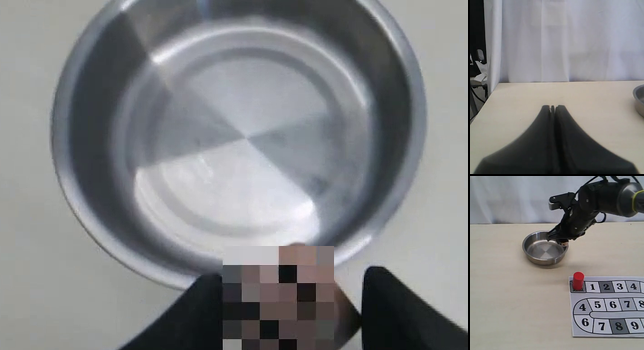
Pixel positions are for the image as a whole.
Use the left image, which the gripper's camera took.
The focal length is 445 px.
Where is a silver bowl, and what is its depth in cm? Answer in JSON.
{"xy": [241, 136], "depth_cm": 26.0}
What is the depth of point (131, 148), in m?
0.26
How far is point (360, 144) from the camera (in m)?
0.26
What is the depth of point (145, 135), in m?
0.26
